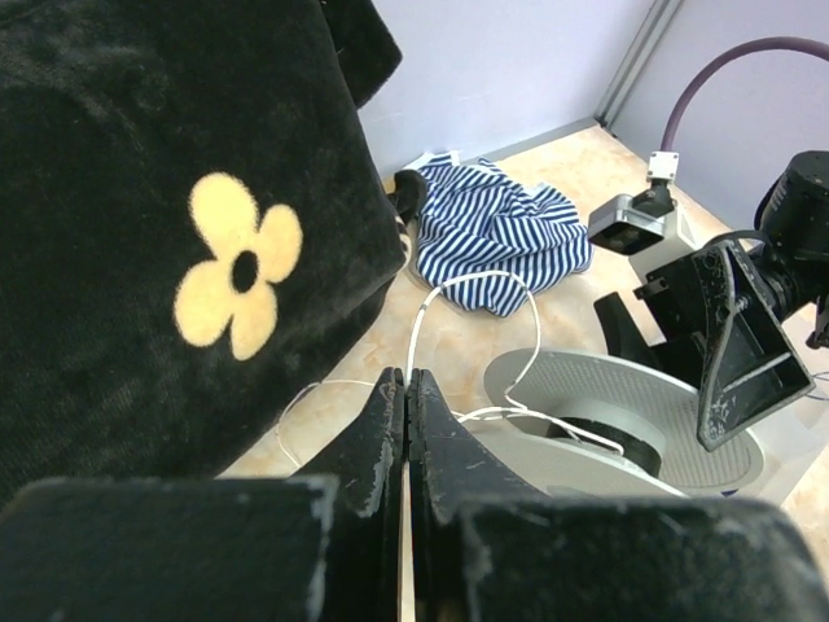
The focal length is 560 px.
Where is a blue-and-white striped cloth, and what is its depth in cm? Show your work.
Location: (498, 232)
Endpoints: (418, 224), (592, 258)
Size in pixels = sqrt((592 - 418)**2 + (258 - 224)**2) = 177 px
True size ~ 21.0 cm
Depth = focal length * true size / size in pixels = 560 * 21.0 / 177 = 66.4 cm
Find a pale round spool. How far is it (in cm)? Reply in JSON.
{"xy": [614, 414], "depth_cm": 34.9}
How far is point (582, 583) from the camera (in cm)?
3.0
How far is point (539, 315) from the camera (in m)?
0.623
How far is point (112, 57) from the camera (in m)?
0.293
